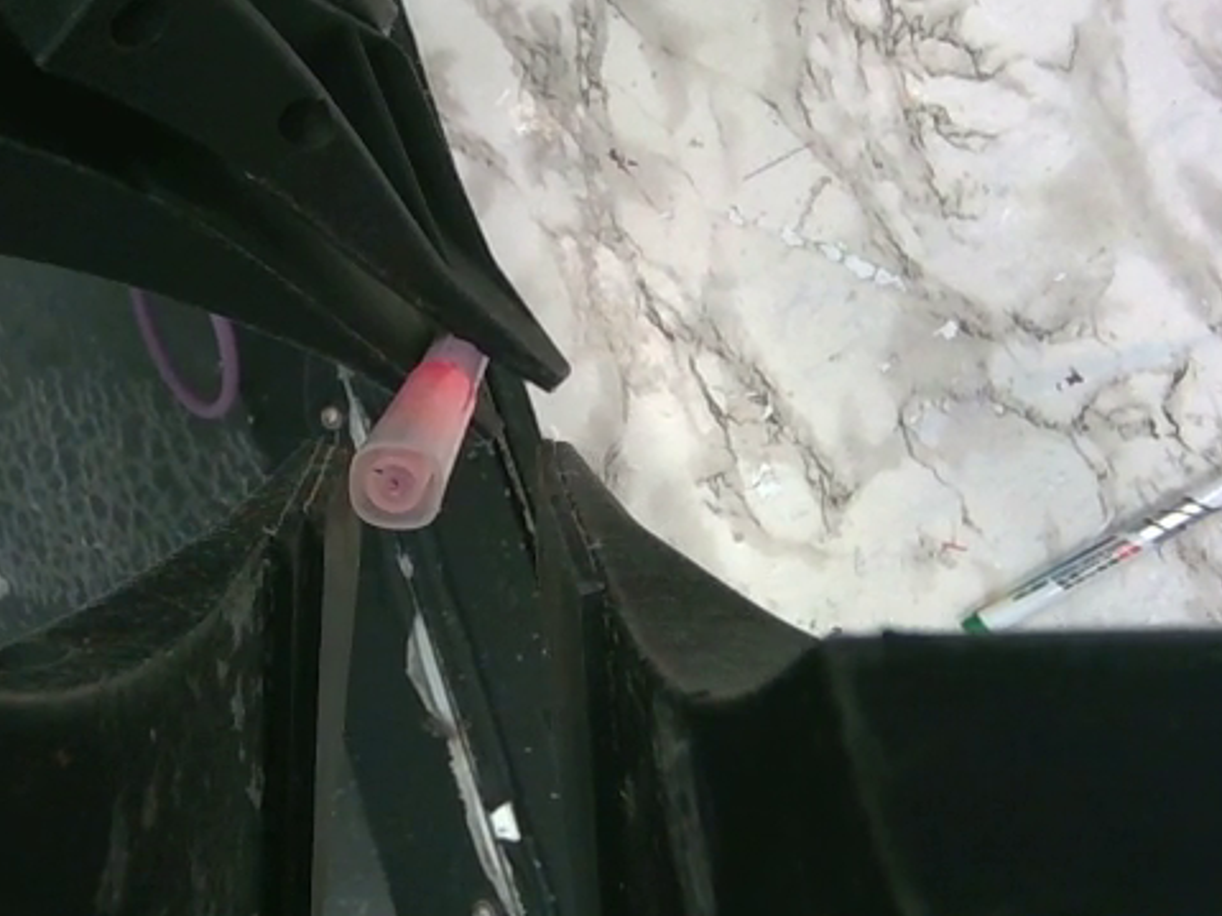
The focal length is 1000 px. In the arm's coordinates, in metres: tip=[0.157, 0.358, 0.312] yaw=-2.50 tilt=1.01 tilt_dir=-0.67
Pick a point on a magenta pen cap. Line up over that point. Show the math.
Magenta pen cap: at (404, 463)
Where the gripper would land: (443, 459)
Error right in the picture: about -0.001 m
Error up in the picture: about 0.000 m
Picture right, in the arm's axes = (cos(yaw), sin(yaw)) = (cos(-2.50), sin(-2.50)) = (-0.801, -0.598)
Picture up, in the arm's axes = (-sin(yaw), cos(yaw)) = (0.598, -0.801)
Move = error right * picture right + error up * picture up = -0.001 * (-0.801, -0.598) + 0.000 * (0.598, -0.801) = (0.001, 0.001) m
Goal = tip + move = (0.157, 0.358) + (0.001, 0.001) = (0.158, 0.359) m
Length of the move = sqrt(0.001^2 + 0.001^2) = 0.001 m
Lined up before the move (within 0.02 m)? 0.001 < 0.02, so yes
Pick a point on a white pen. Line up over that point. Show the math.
White pen: at (1113, 549)
Where the gripper would land: (443, 459)
Error right in the picture: about 0.133 m
Error up in the picture: about -0.044 m
Picture right, in the arm's axes = (cos(yaw), sin(yaw)) = (cos(-2.50), sin(-2.50)) = (-0.801, -0.598)
Picture up, in the arm's axes = (-sin(yaw), cos(yaw)) = (0.598, -0.801)
Move = error right * picture right + error up * picture up = 0.133 * (-0.801, -0.598) + (-0.044) * (0.598, -0.801) = (-0.133, -0.044) m
Goal = tip + move = (0.157, 0.358) + (-0.133, -0.044) = (0.024, 0.314) m
Length of the move = sqrt((-0.133)^2 + (-0.044)^2) = 0.140 m
Lined up before the move (within 0.02 m)? 0.140 >= 0.02, so no
